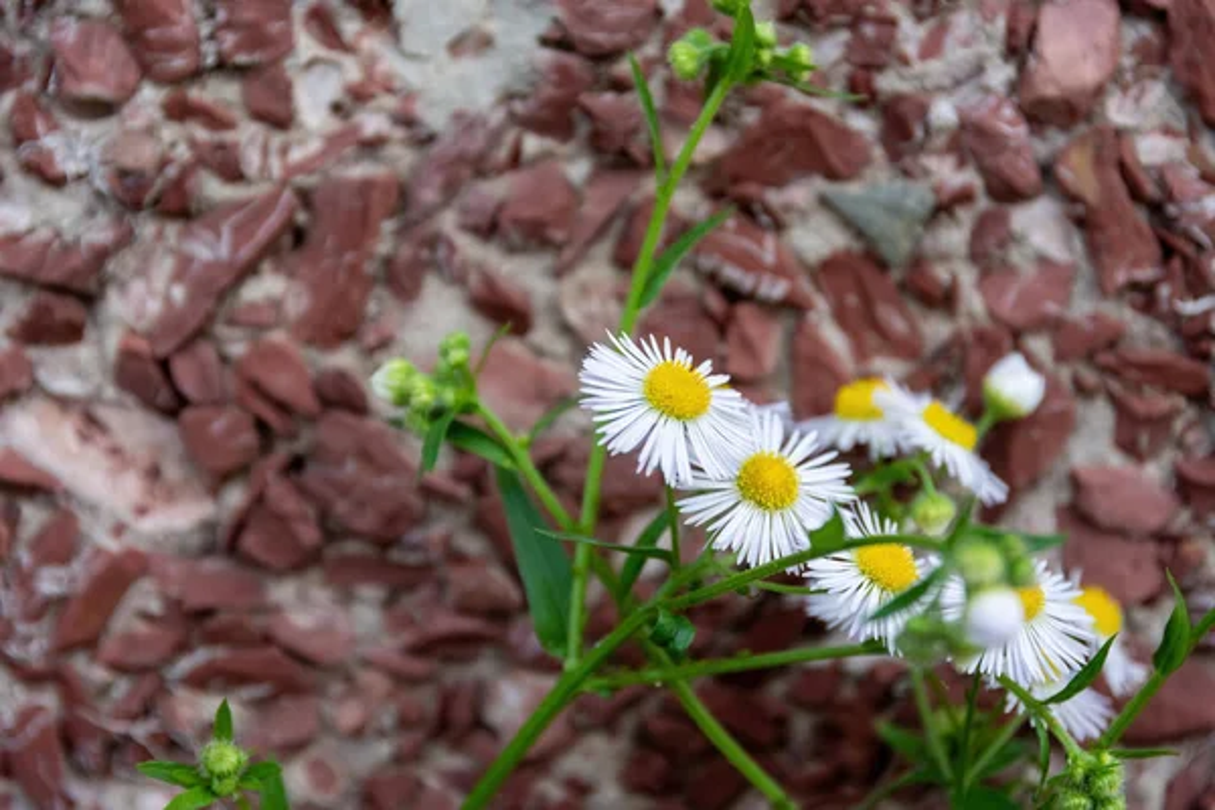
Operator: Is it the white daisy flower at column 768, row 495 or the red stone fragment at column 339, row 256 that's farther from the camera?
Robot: The red stone fragment.
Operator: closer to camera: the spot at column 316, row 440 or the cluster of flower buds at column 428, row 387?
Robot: The cluster of flower buds at column 428, row 387.
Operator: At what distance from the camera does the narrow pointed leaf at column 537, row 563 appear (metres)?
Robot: 0.188 m.
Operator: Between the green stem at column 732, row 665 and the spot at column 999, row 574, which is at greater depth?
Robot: The green stem at column 732, row 665.
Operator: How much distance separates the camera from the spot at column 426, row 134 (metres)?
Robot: 0.211 m.
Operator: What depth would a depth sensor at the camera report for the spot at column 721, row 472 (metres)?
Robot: 0.164 m.
